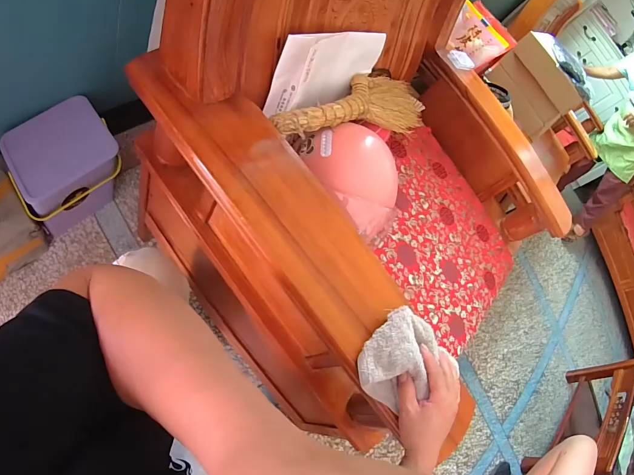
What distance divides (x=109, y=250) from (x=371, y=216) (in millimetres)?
693

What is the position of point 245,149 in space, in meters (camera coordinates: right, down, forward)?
(-0.088, -0.112, 0.456)

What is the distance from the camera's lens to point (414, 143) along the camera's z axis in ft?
2.892

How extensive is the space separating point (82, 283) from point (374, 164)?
50.4cm

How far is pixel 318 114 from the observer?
56.6cm

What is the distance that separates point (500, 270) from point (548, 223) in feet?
0.588

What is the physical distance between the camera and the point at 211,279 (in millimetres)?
735

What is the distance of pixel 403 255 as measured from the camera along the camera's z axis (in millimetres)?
756

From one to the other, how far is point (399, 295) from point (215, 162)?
28.5 cm

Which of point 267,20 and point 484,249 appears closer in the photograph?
point 267,20

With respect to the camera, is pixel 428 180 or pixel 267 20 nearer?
pixel 267 20

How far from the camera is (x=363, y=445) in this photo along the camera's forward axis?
560 millimetres

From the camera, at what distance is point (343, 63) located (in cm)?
63.3

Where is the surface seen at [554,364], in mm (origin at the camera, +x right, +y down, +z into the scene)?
(1179, 573, 1482)

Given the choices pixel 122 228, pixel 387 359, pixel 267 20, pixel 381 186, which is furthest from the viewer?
pixel 122 228

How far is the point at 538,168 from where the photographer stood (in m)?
0.843

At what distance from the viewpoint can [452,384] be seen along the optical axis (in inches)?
16.08

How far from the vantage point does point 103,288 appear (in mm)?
208

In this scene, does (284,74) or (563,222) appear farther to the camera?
(563,222)

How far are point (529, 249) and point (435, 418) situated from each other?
5.415 feet

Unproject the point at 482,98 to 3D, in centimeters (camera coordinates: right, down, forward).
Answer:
(41.3, -35.4, 82.0)

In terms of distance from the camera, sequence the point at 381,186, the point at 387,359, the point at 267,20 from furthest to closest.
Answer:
the point at 381,186
the point at 267,20
the point at 387,359

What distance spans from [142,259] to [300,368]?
0.995 ft
